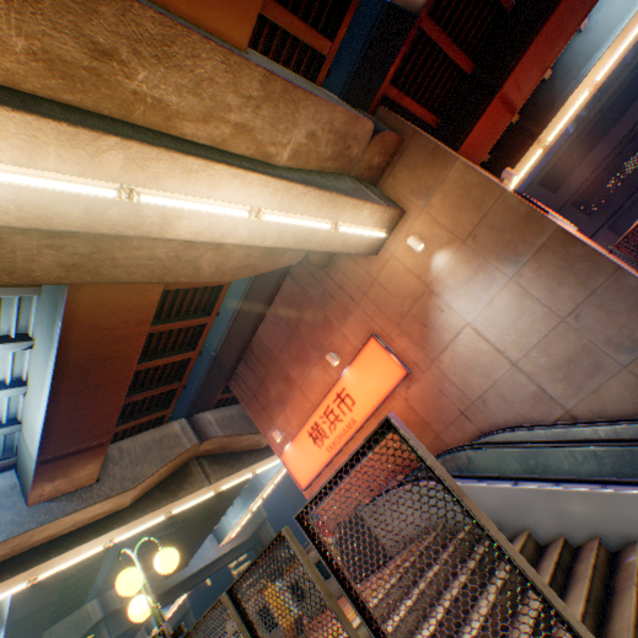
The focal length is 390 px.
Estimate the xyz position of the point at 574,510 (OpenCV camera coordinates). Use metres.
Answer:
(3.51, 2.65, 5.34)

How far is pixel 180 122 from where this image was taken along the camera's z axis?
20.6 ft

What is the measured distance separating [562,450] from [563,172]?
30945mm

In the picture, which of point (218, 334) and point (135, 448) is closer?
point (135, 448)

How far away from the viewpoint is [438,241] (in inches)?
427

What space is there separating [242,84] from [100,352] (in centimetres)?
698

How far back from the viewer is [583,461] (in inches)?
272

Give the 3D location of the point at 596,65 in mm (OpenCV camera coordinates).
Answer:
(10632, -9656, 15904)

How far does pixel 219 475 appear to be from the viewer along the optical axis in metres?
17.8

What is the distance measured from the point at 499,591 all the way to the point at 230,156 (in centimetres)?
760

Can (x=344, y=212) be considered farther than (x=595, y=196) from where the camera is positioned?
No

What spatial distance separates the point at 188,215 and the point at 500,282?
7.47 meters

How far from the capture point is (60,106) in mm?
5112

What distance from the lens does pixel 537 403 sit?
9.54 m

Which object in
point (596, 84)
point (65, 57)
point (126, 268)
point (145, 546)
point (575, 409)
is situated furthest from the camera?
point (145, 546)

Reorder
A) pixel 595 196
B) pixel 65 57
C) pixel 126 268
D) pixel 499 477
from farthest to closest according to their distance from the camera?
1. pixel 595 196
2. pixel 126 268
3. pixel 499 477
4. pixel 65 57

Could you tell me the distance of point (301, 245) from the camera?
9.37 metres

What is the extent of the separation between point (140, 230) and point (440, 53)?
11174mm

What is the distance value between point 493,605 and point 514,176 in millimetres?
10861

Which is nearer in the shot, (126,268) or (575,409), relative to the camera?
(126,268)

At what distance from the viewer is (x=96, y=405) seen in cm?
1091

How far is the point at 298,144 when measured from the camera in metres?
8.17

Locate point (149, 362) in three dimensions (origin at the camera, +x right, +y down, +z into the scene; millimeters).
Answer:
(-5817, 1499, 13267)
